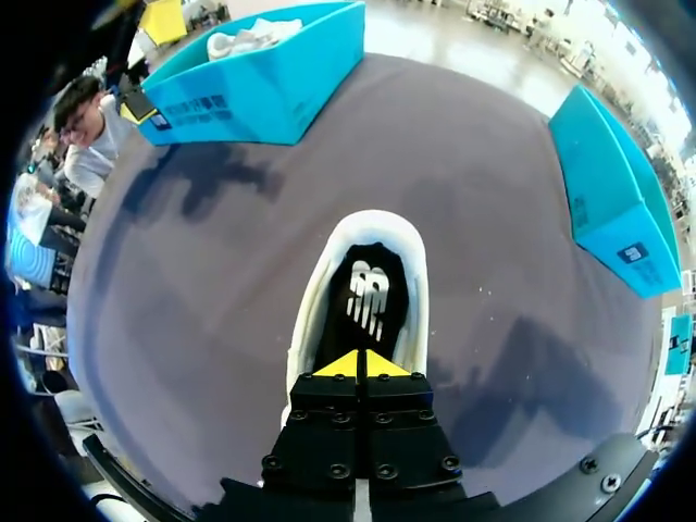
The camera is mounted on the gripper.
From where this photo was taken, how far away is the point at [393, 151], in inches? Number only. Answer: 9.7
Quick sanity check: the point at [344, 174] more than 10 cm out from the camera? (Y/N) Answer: Y.
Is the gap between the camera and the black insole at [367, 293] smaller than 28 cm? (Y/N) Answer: Y.
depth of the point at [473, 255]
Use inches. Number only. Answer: 8.6
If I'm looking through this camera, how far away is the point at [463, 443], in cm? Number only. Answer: 17.1
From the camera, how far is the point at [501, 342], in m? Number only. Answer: 0.196
